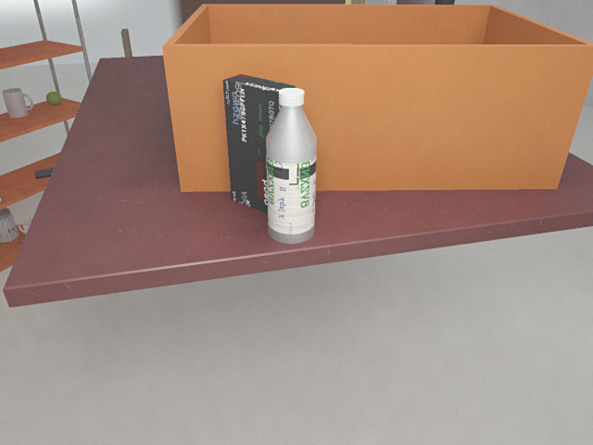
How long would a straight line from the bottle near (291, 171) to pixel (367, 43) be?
approximately 56.4 cm
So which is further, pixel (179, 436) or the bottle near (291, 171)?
pixel (179, 436)
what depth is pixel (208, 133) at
approximately 72.5 cm
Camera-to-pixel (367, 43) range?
approximately 103.7 cm
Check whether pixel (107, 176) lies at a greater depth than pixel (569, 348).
no
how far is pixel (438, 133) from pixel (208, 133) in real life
approximately 34.3 cm
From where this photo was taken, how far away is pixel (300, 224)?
approximately 63.9 cm
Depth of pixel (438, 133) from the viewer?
approximately 73.6 cm
